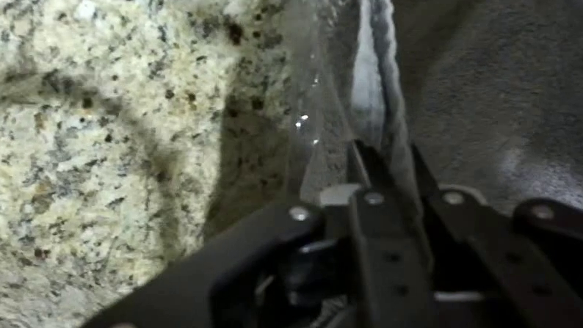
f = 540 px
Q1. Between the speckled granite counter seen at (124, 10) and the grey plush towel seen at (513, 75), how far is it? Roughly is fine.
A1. 22 cm.

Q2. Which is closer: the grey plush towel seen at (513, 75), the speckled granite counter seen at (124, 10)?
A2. The speckled granite counter.

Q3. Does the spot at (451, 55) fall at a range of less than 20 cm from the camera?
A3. No.

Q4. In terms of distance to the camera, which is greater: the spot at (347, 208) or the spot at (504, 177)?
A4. The spot at (504, 177).

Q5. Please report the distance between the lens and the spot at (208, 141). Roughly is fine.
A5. 30 cm.

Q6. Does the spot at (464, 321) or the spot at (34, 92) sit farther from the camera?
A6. The spot at (34, 92).

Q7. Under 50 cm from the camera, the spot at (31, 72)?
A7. Yes.

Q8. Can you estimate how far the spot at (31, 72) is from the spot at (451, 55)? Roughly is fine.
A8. 22 cm.

